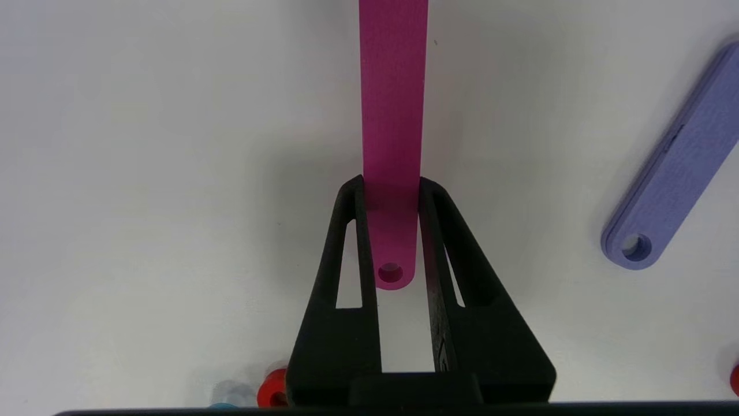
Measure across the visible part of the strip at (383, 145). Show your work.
Actual span ≈ 1.7 cm
Endpoints: (362, 145), (421, 145)
Apparent span = 421 − 362 = 59 px
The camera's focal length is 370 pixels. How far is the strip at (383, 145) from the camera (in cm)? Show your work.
Distance = focal length × actual span / apparent span = 370 × 1.7 / 59 = 10.7 cm
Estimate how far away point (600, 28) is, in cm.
13.3
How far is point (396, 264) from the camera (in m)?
0.13
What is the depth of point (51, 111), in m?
0.15
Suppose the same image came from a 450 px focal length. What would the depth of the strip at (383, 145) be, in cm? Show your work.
Distance = focal length × actual span / apparent span = 450 × 1.7 / 59 = 13.0 cm
